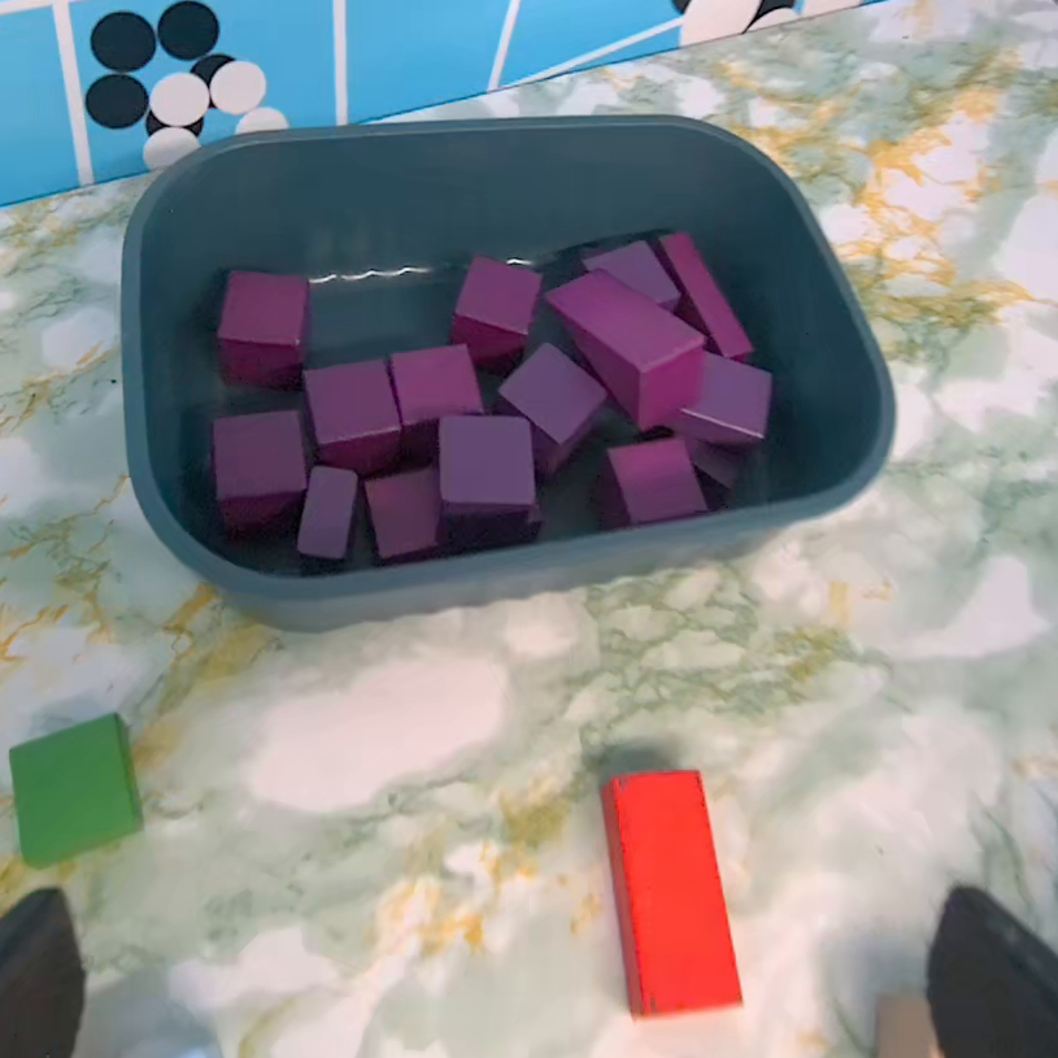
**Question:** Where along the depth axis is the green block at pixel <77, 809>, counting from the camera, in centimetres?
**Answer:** Estimated at 24.3 centimetres.

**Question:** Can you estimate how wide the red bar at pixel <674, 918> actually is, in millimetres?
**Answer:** Best guess: 31 millimetres.

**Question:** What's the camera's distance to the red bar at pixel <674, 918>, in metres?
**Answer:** I'd estimate 0.254 metres.

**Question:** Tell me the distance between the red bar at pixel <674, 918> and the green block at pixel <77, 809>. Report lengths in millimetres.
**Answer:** Looks like 173 millimetres.

